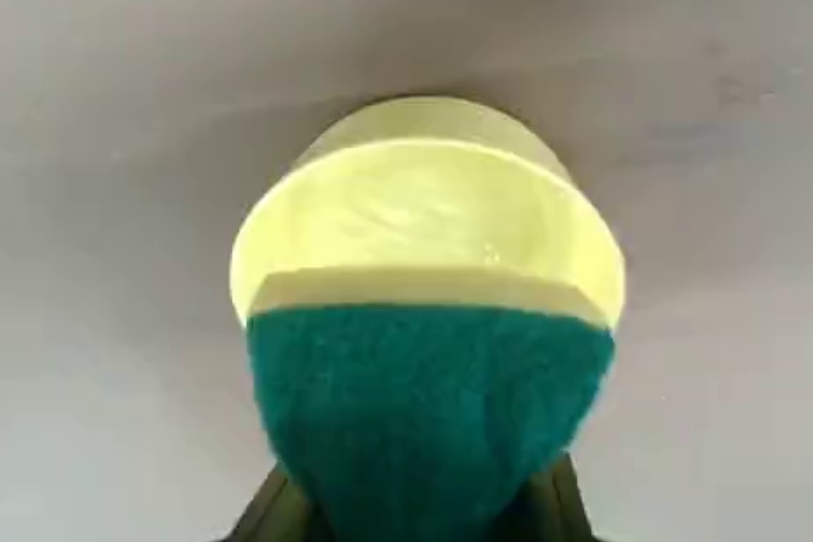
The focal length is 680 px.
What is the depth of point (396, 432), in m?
0.12
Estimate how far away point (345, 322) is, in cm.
11.5
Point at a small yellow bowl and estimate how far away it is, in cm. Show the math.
Position in the image: (426, 197)
Endpoints: (252, 209), (597, 212)
Size in the image = √((597 − 252)² + (212 − 209)²) = 345 px
Real size ≈ 9.3 cm
Depth = focal length × real size / size in the image = 680 × 9.3 / 345 = 18.3 cm
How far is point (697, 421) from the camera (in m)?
0.33
